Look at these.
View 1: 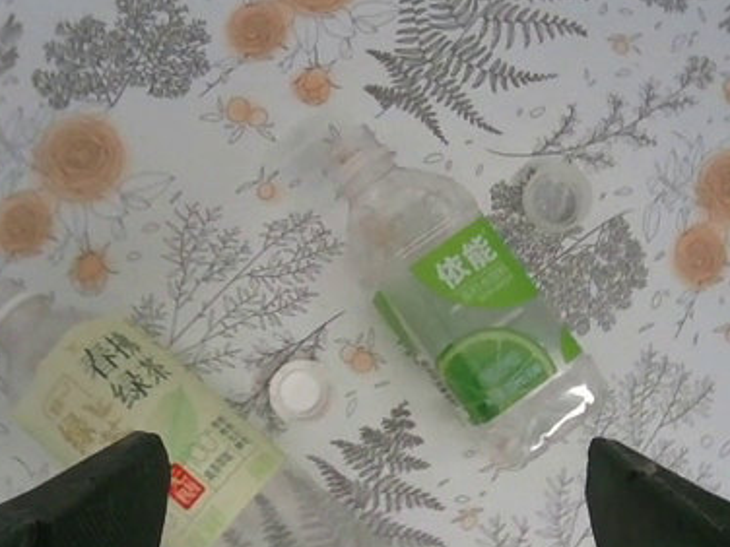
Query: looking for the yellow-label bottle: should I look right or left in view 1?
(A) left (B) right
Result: (A)
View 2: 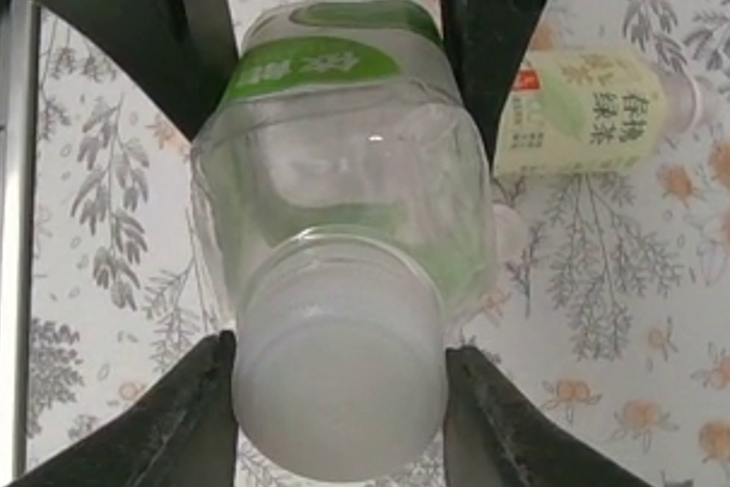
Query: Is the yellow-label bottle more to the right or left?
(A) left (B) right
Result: (B)
